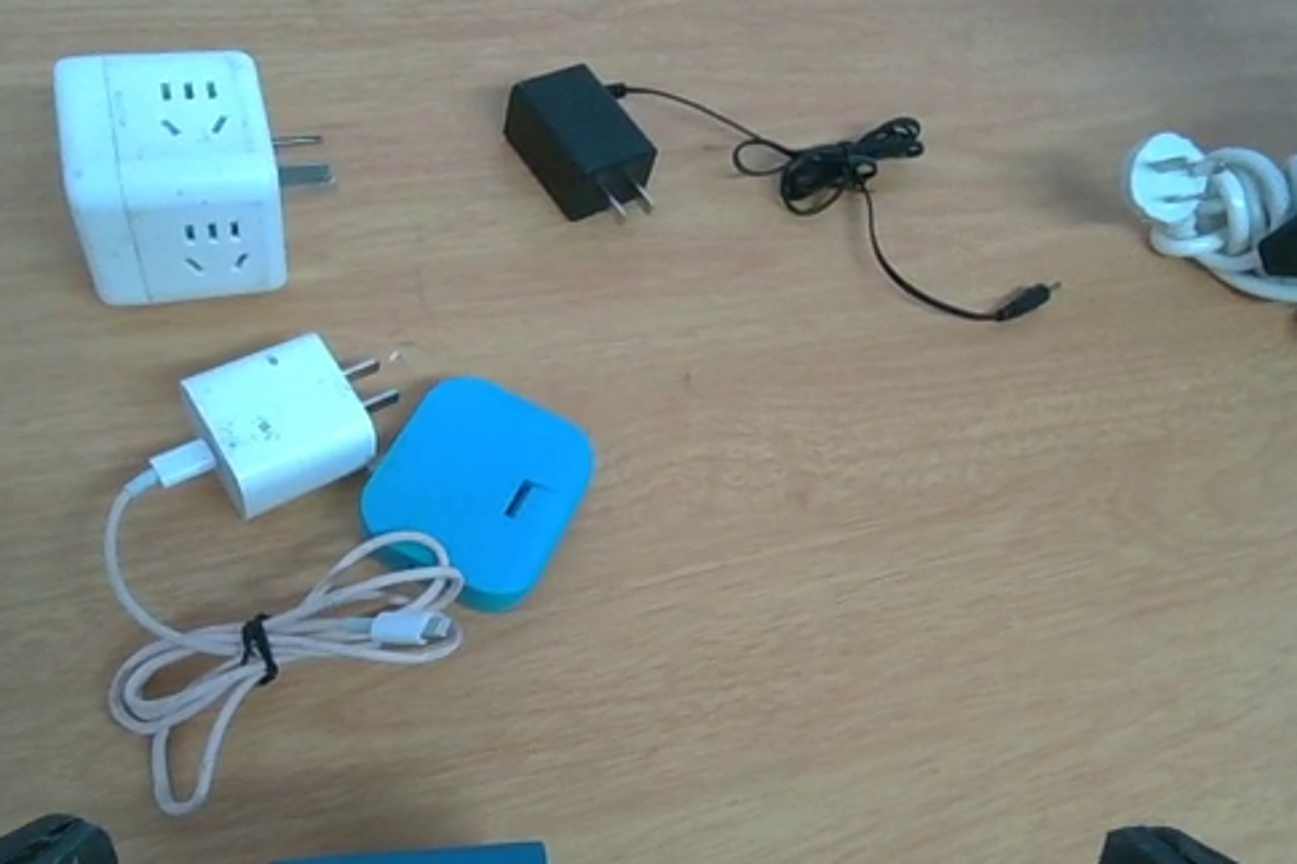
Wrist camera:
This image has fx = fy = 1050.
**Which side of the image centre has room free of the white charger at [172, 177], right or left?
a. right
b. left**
a

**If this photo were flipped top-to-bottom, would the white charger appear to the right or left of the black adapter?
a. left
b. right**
a

